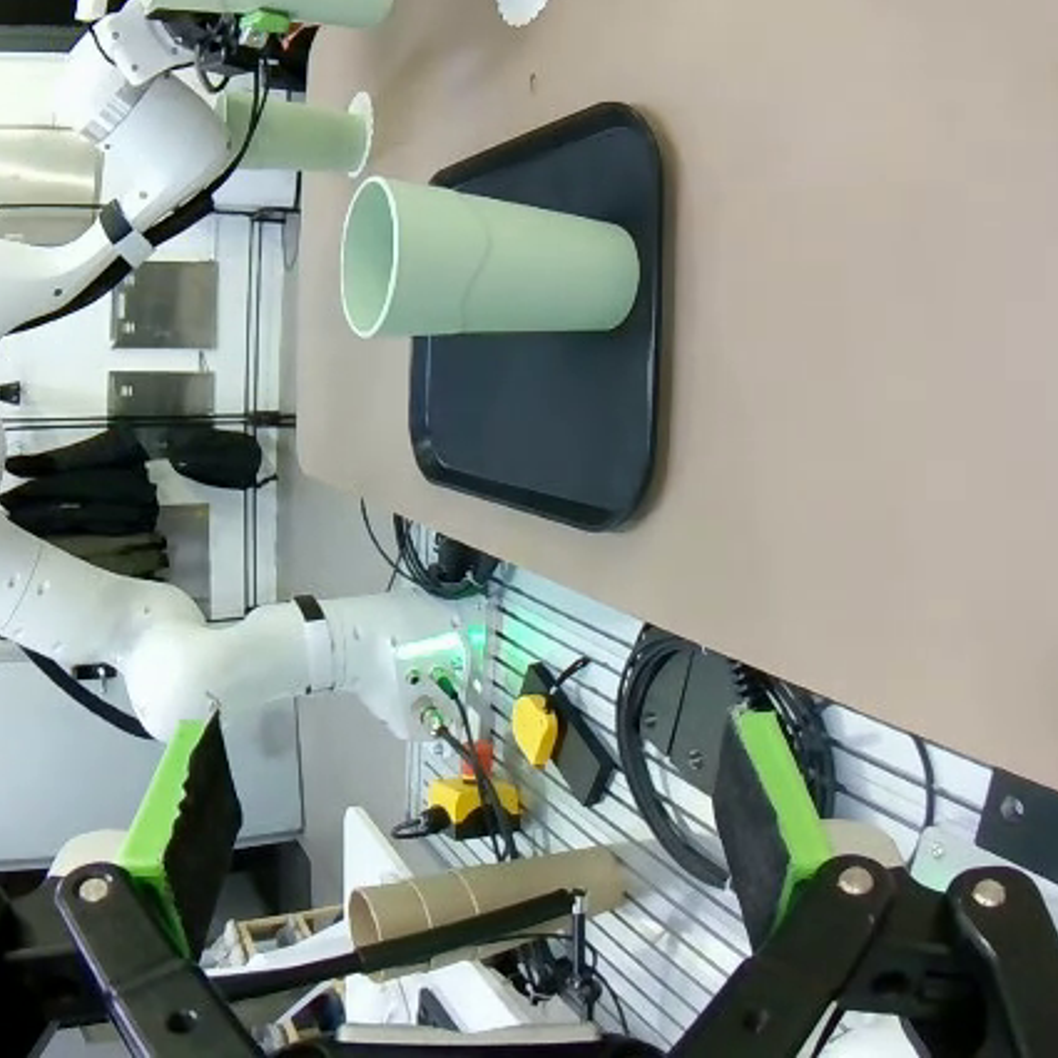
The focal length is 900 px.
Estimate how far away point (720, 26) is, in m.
0.43
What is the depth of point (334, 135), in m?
0.91
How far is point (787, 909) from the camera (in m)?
0.09
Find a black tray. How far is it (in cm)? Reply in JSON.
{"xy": [533, 421], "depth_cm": 63.3}
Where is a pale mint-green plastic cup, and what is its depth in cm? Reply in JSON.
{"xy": [439, 262], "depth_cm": 44.8}
